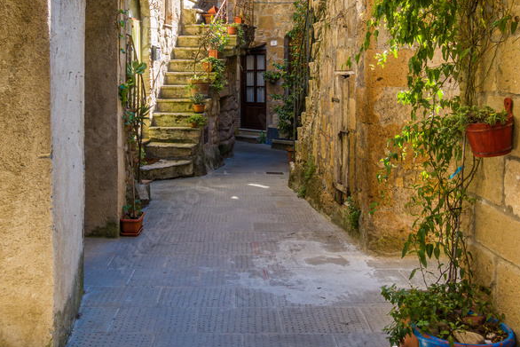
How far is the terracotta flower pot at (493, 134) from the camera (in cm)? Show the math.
Opposite edges: (505, 97), (505, 154)
True span ≈ 27.7 cm
Apparent span = 154 − 97 = 57 px
Focal length ≈ 540 px
Depth = focal length × true span / apparent span = 540 × 27.7 / 57 = 262.4 cm
